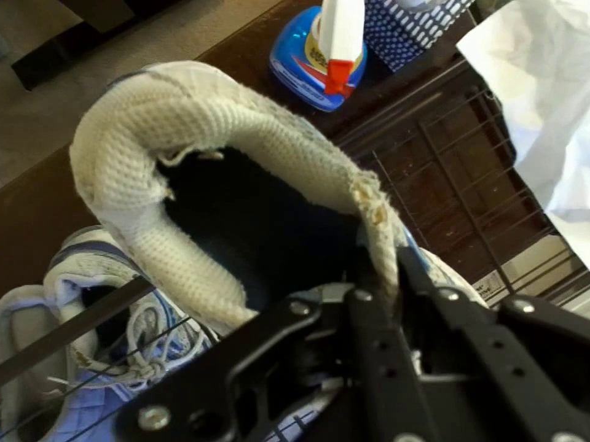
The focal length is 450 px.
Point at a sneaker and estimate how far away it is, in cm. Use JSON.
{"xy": [232, 200], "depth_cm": 16.3}
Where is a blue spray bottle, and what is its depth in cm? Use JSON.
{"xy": [311, 65], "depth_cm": 46.9}
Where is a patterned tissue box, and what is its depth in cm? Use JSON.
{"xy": [401, 31], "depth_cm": 50.5}
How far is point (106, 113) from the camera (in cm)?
12.9
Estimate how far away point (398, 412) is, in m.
0.07
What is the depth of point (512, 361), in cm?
9.2
